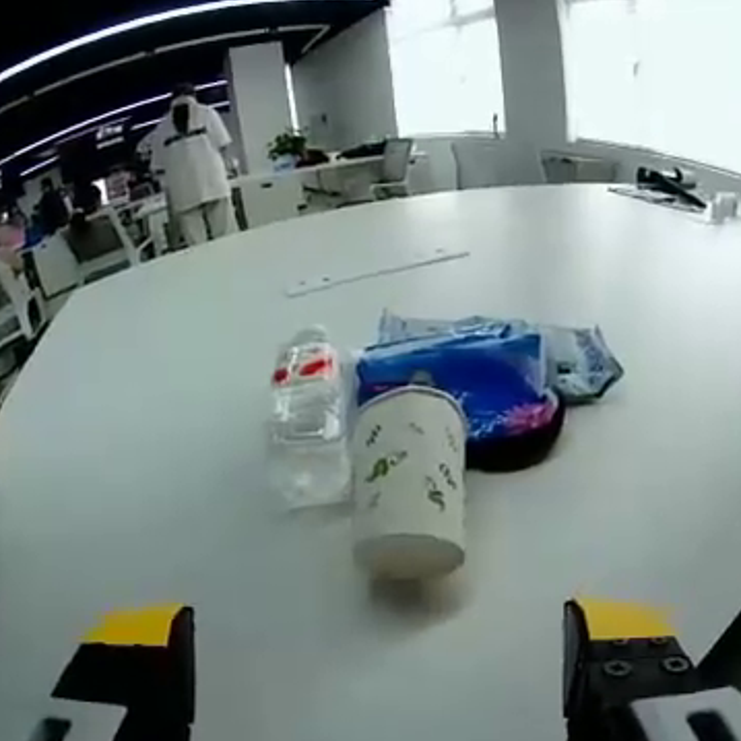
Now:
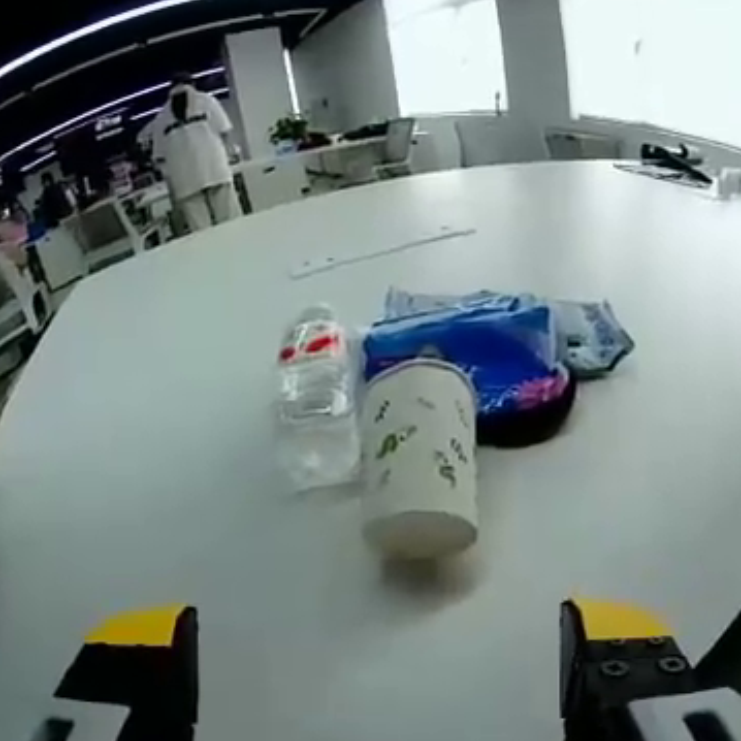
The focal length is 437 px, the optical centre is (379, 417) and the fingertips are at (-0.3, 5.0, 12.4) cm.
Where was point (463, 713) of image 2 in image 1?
[452, 727]
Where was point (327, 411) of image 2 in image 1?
[319, 434]
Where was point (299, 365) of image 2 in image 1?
[292, 387]
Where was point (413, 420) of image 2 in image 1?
[404, 445]
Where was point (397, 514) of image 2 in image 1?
[386, 536]
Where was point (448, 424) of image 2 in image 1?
[438, 449]
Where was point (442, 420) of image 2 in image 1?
[432, 445]
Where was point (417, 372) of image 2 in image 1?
[409, 399]
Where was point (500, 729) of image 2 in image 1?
out of view
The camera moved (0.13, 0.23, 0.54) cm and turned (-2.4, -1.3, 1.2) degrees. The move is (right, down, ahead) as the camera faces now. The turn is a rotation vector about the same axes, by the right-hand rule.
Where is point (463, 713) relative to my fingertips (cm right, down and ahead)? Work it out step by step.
Match in image 1: (452, 727)
Lens distortion: too large to triangulate
Estimated depth ≈ 15.1 cm
Right of the camera ≈ 3.5 cm
Down from the camera ≈ 12.5 cm
Offset = (right, down, depth) - fingertips = (3.5, 12.5, 15.1) - (-0.3, 5.0, 12.4) = (3.8, 7.5, 2.7) cm
Would closing now pinch that exact spot? no
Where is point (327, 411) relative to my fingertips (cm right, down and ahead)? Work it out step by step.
Match in image 1: (319, 434)
Lens distortion: small
Corrected for the turn = (319, 434) rotated by (2.4, 1.3, -1.2) degrees = (329, 417)
Parallax in y = 417 - 411 = 6 px, too small to triangulate
Estimated depth ≈ 25.9 cm
Right of the camera = (x - centre x) · depth / focal length = (327 - 379) · 25.9 / 437 = -3.1 cm
Down from the camera = (y - centre y) · depth / focal length = (411 - 417) · 25.9 / 437 = -0.4 cm
Offset = (right, down, depth) - fingertips = (-3.1, -0.4, 25.9) - (-0.3, 5.0, 12.4) = (-2.8, -5.4, 13.5) cm
Would closing now pinch that exact spot? no
